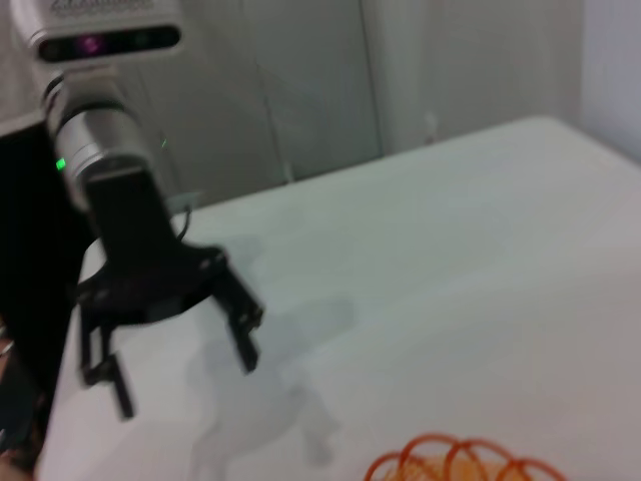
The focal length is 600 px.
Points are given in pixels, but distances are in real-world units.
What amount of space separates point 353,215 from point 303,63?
5.461 ft

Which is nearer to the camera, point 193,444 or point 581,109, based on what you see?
point 193,444

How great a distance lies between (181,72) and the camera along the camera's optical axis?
2.080m

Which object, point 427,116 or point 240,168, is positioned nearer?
point 427,116

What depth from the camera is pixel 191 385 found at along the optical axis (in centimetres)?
48.8

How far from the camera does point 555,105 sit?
41.93 inches

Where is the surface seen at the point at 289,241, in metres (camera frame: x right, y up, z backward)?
(-0.040, 0.001, -0.650)

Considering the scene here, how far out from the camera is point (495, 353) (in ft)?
1.532

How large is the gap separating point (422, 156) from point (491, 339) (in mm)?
344

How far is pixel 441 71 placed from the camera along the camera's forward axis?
1548 mm

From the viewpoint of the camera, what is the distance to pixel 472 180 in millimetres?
697

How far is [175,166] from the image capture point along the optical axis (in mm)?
2240

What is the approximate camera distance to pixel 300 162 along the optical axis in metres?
2.395

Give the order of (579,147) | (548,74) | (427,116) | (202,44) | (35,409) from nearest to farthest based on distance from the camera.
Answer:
(579,147) → (548,74) → (35,409) → (427,116) → (202,44)

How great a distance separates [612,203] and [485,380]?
0.908 feet

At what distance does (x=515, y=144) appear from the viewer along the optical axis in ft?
2.483

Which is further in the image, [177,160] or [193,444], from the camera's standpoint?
[177,160]

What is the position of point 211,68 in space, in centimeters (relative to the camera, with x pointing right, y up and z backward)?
(-39.9, 60.0, -210.8)

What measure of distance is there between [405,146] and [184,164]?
81.3 cm

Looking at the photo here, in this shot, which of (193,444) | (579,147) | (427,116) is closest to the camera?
(193,444)

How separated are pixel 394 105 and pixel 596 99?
1.357 metres

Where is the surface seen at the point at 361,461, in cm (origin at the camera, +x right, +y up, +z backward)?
(2.2, -14.5, -40.3)

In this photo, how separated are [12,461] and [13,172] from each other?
0.686 m
